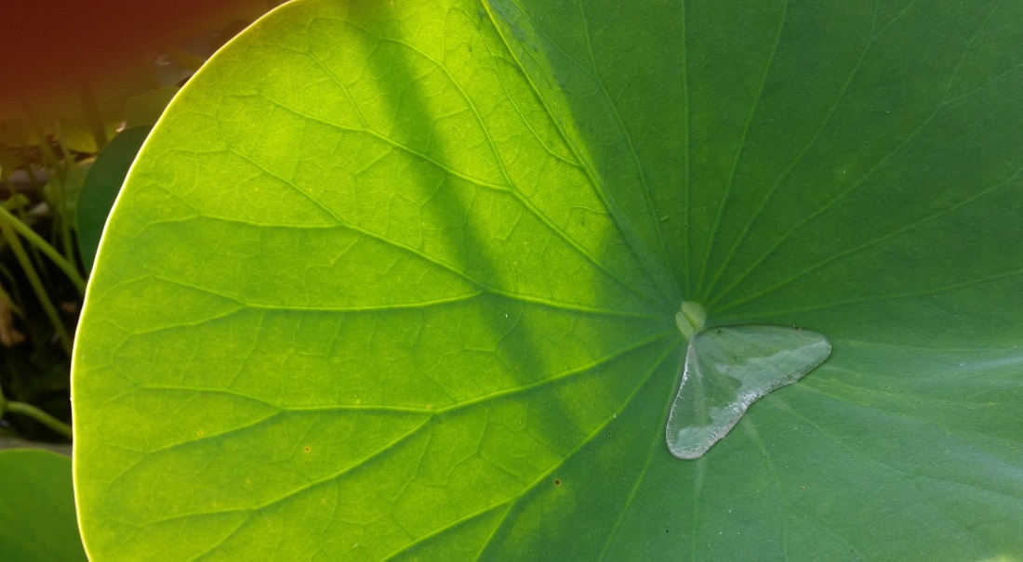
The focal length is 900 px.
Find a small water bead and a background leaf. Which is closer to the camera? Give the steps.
Small water bead: pixel (733, 376), depth ≈ 30.5 cm
Background leaf: pixel (104, 188), depth ≈ 37.1 cm
Compare the depths: 30.5 < 37.1
Closer: small water bead
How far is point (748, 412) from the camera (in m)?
0.299
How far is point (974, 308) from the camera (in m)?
0.312
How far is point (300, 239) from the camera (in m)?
0.261
